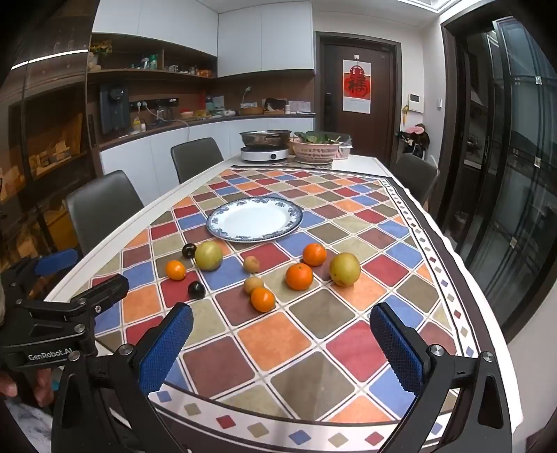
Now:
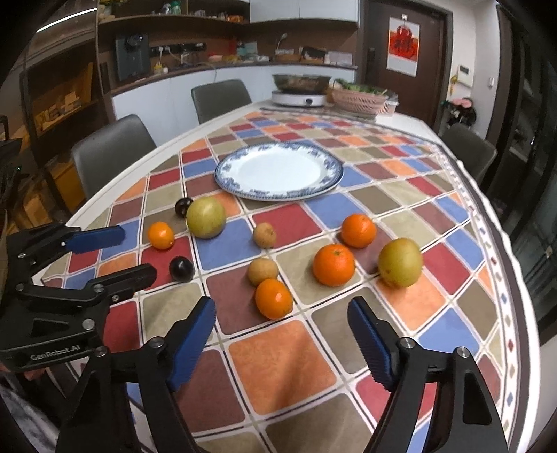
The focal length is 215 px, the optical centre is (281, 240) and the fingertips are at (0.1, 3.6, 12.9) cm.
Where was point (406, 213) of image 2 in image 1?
[353, 238]
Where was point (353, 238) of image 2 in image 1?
[311, 260]
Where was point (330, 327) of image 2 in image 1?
[302, 313]
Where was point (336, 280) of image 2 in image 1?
[301, 285]
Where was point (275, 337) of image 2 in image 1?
[267, 323]
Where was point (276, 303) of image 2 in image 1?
[265, 301]
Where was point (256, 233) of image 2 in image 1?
[245, 264]
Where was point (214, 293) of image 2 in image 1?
[222, 303]
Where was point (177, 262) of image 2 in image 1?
[194, 286]
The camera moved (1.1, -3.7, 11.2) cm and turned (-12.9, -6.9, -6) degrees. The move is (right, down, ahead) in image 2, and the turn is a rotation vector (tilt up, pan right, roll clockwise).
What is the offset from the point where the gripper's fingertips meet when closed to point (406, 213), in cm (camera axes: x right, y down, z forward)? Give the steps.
In image 1: (353, 238)
Lens distortion: too large to triangulate
Estimated depth ≈ 28.6 cm
Right of the camera ≈ 19.0 cm
Down from the camera ≈ -4.1 cm
From the fingertips = (right, down, depth) - fingertips = (19.0, -4.1, 28.6) - (0.1, 3.6, 12.9) = (18.9, -7.7, 15.7) cm
Is that point where the fingertips would close? no
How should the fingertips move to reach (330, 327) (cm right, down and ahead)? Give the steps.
In image 1: (302, 313)
Lens distortion: small
Without the rotation = (302, 313) rotated by (12.9, 6.9, 6) degrees = (322, 266)
Shift in y = 266 - 327 = -61 px
Pixels from centre = 266 - 240 = 26 px
Depth = (focal length · move down - pixels from centre · move ahead) / shift = (215 · (-3.7) - 26 · 11.2) / (-61) = (-795.5 - 291.2) / (-61) = -1086.7 / (-61) = 17.8 cm
Right of the camera ≈ 4.4 cm
Down from the camera ≈ 7.8 cm
From the fingertips = (right, down, depth) - fingertips = (4.4, 7.8, 17.8) - (0.1, 3.6, 12.9) = (4.3, 4.2, 4.9) cm
Is that point where the fingertips would close? no
